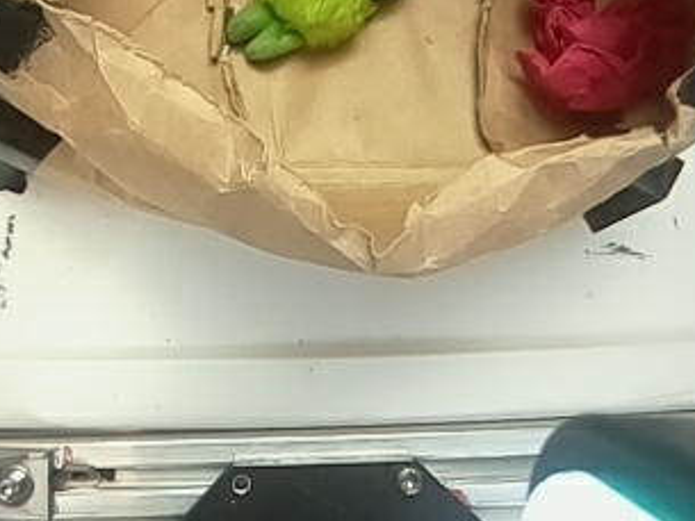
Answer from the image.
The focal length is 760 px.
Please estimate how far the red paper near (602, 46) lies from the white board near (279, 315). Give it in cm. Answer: Roughly 15 cm
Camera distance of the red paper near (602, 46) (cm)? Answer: Roughly 27 cm
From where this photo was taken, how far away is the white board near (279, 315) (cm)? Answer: Roughly 29 cm
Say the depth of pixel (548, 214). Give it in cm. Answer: Roughly 19 cm
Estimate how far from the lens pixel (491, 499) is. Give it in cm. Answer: Roughly 30 cm
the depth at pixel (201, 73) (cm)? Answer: Roughly 29 cm
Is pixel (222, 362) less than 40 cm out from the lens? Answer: Yes
